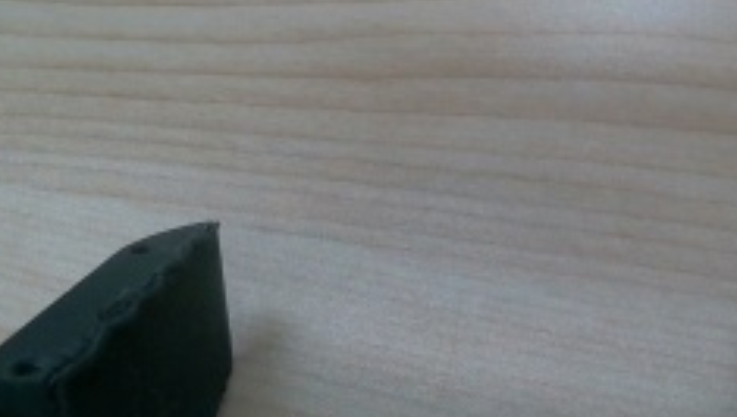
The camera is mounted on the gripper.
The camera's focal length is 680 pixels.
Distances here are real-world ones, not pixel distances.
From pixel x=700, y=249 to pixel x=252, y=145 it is 7.7 centimeters.
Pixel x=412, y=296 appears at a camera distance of 10.5 centimeters.
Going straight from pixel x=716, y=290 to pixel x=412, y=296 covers 4.7 centimeters.
